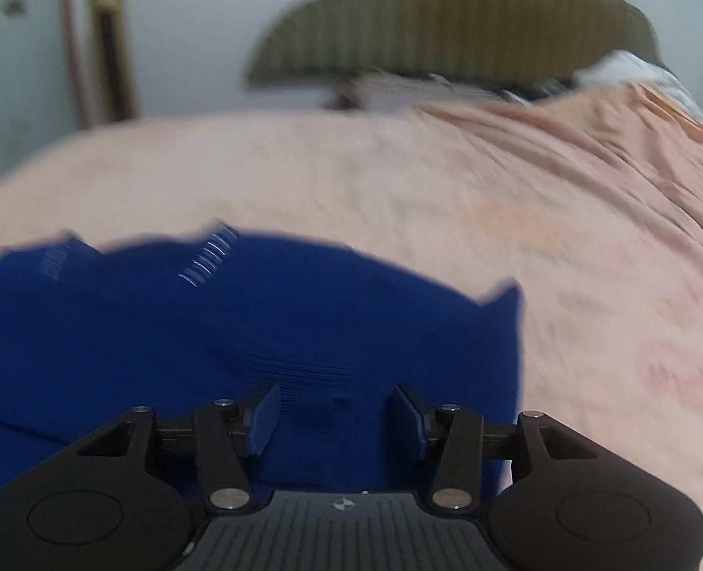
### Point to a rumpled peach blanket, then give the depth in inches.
(626, 153), 16.9 in

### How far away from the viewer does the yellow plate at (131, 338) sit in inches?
The camera can't see the yellow plate from here.

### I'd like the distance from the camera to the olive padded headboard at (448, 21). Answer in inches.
Around 43.9 in.

